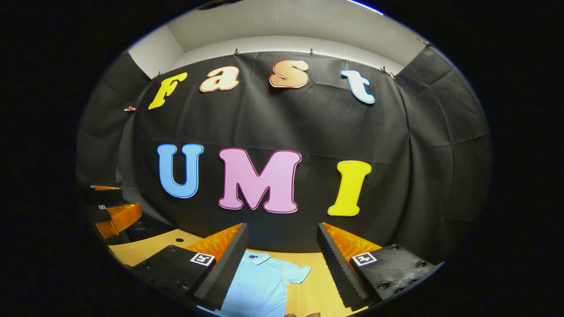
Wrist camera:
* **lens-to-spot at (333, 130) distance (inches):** 22.7
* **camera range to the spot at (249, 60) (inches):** 24.7
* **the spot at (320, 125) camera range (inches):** 22.8
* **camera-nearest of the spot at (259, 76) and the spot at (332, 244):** spot at (332, 244)
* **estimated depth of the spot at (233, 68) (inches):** 24.0
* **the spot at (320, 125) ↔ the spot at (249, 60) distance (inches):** 24.9
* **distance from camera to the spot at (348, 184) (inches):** 22.4
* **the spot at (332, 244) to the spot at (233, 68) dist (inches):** 36.7
